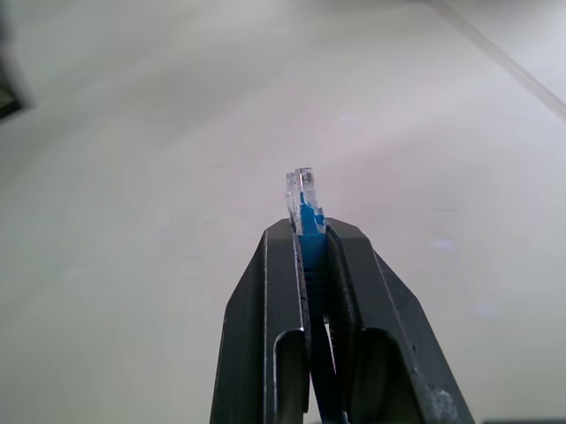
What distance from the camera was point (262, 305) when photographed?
6.3 centimetres

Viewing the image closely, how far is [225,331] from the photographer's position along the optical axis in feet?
0.204

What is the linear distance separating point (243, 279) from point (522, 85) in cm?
22.9

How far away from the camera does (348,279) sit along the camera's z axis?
6.7 cm

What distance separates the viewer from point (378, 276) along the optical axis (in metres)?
0.067

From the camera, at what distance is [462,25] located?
0.237m

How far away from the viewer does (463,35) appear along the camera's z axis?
23.4 centimetres

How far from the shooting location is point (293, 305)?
0.203 feet

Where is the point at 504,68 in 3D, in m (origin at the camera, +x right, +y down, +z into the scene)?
(0.143, -0.091, 0.218)

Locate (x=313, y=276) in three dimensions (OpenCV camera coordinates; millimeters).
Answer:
(8, 15, 80)

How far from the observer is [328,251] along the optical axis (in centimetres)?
8.0

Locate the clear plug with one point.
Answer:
(300, 191)
